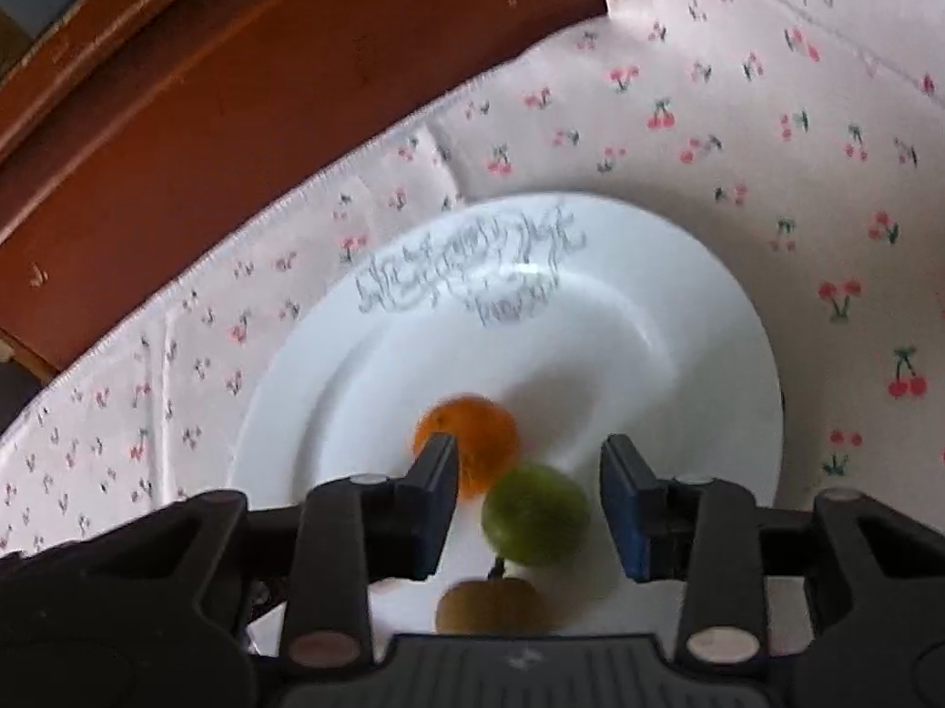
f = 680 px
How much jaw opening does the green fruit at pixel (533,519) require? Roughly is fine. Roughly 3 cm.
Who's closer to the camera, the green fruit at pixel (533,519) or the white plate at pixel (584,313)? That's the green fruit.
Looking at this photo, what's the depth of the orange at pixel (488,444)? Roughly is fine. It's about 20 cm away.
